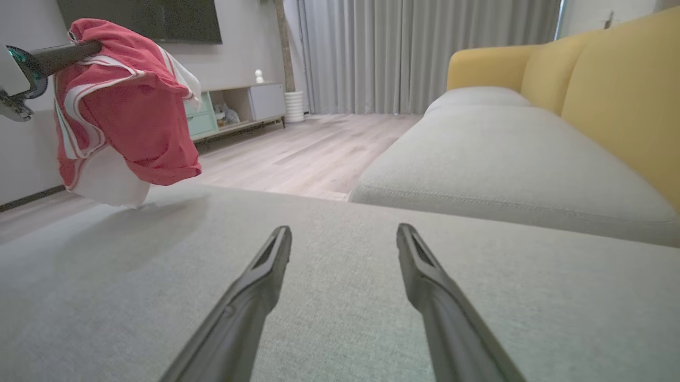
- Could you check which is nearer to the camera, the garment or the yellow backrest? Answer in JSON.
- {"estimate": "garment"}
